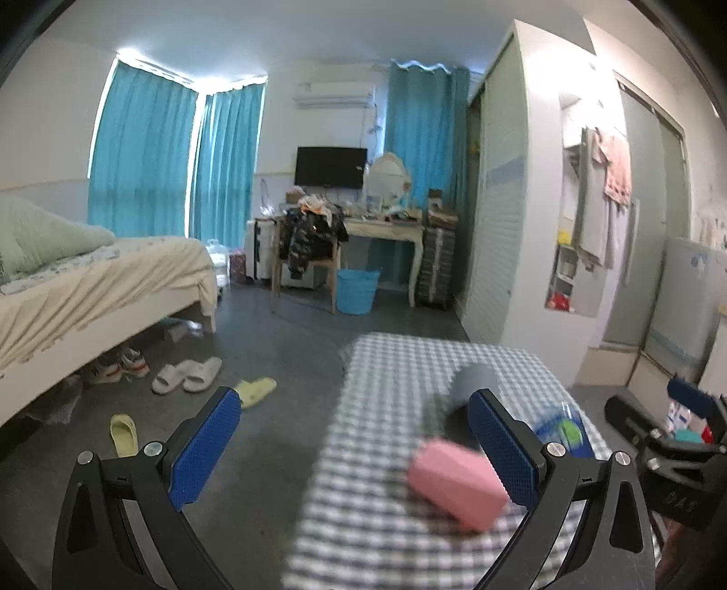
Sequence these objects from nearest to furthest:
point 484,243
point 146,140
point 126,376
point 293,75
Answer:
point 126,376
point 484,243
point 146,140
point 293,75

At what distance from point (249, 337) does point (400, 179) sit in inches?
77.13

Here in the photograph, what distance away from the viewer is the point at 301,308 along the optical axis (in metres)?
2.17

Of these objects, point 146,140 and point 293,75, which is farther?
point 293,75

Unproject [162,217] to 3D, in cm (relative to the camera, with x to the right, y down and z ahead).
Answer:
(-223.1, -109.0, 258.1)

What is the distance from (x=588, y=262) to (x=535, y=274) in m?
0.34

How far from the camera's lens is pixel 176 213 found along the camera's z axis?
9.189 feet

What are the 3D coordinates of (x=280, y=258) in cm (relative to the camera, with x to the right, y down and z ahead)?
(-50.1, -35.5, 184.7)

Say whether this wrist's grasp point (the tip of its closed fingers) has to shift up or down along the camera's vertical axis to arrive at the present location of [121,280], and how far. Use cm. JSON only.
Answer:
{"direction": "up", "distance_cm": 16.0}

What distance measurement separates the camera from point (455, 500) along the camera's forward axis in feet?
0.59

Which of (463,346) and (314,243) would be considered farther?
(314,243)

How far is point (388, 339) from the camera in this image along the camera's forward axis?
1.796 ft

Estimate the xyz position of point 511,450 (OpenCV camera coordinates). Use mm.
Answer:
(49, 43, 69)

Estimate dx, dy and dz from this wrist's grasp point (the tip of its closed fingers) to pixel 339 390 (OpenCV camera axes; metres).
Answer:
(-0.063, 0.318, 1.083)

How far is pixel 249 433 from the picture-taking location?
89.0 centimetres

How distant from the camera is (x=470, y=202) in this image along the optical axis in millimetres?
2281

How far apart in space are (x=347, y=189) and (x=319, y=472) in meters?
2.73

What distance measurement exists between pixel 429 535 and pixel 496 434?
178 millimetres

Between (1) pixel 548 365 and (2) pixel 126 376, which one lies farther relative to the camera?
(1) pixel 548 365

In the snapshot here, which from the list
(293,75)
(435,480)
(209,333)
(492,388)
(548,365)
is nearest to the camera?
(435,480)

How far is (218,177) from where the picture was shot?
2880 mm

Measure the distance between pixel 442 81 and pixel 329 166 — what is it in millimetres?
1572

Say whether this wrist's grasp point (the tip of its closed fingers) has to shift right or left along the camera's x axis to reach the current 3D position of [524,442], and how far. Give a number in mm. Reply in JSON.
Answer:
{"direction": "right", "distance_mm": 52}

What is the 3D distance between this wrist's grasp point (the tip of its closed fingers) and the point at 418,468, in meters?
0.14

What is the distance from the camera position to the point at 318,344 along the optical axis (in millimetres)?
1616

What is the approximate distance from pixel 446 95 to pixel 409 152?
0.80 m

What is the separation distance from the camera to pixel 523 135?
0.98 meters
